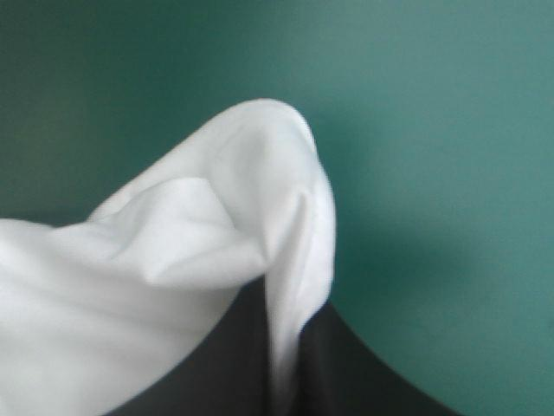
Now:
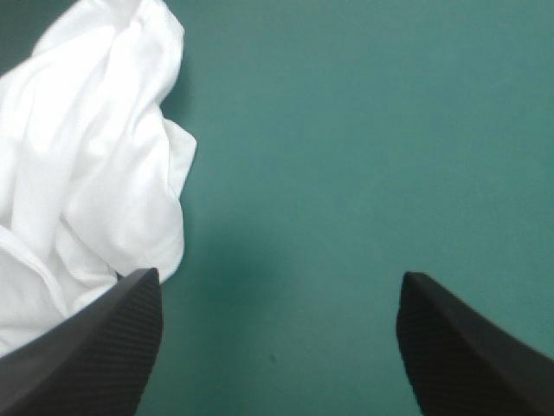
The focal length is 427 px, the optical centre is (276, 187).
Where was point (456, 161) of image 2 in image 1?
out of view
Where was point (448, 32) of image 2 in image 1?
out of view
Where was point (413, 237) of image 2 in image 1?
out of view
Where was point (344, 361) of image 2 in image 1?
out of view
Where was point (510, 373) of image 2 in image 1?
on the gripper
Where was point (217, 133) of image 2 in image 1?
out of view
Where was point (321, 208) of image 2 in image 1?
out of view
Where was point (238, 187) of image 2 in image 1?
out of view
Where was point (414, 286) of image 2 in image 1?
on the gripper
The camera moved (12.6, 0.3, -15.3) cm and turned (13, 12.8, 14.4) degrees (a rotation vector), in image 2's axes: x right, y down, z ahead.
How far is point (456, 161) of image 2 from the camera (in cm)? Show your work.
In image 1: out of view, so can't triangulate
Depth by eye ≈ 33.4 cm
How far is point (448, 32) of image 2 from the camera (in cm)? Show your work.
In image 1: out of view, so can't triangulate
Depth by eye ≈ 34.9 cm
